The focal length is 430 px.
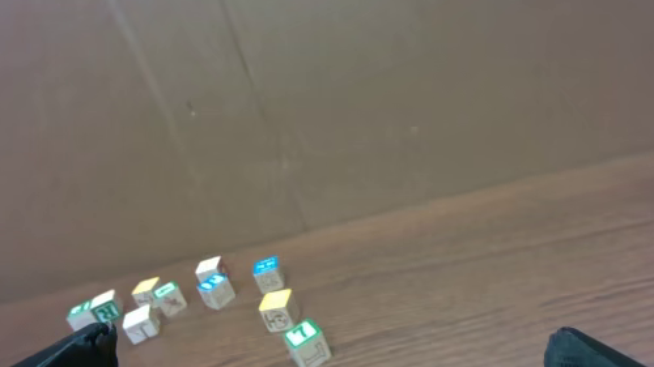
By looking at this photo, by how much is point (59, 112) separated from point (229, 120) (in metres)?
0.26

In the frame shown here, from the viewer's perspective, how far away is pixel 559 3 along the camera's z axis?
19.23 inches

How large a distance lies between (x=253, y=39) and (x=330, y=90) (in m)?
0.12

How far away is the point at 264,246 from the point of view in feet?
2.14

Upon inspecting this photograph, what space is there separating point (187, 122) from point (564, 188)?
1.684 ft

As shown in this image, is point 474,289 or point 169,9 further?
point 169,9

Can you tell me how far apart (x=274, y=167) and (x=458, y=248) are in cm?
28.5

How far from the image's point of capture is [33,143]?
0.67m

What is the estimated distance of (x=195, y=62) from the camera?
1.890 ft

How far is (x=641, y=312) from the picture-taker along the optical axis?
31.5cm

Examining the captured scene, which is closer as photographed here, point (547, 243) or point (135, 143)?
point (547, 243)

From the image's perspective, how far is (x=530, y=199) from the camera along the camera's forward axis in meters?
0.52

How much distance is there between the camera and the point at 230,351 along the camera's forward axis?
17.37 inches

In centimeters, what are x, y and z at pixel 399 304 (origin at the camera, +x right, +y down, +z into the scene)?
(7.3, 12.2, 42.0)

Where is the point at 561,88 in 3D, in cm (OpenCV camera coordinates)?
(29.6, -12.0, 52.2)

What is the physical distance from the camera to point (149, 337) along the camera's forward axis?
51.7 centimetres

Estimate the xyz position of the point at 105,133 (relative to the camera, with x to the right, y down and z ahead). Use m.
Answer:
(-0.327, -0.073, 0.640)

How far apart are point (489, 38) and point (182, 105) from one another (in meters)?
0.42

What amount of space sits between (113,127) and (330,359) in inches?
18.53

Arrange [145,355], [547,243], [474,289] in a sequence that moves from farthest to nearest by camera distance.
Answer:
[145,355] → [547,243] → [474,289]

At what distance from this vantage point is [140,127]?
626mm

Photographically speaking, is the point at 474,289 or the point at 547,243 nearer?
the point at 474,289

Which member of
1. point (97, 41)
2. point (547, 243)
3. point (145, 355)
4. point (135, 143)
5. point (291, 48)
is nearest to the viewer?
point (547, 243)
